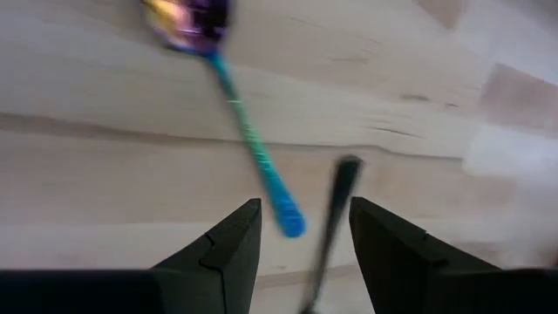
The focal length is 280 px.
Since the dark spoon handle at (x=338, y=208) won't move, the blue spoon at (x=254, y=149) must go to the right in the image to meet it.
Considering only the image's vertical axis, the way the blue spoon at (x=254, y=149) lies from the dark spoon handle at (x=338, y=208) is up.
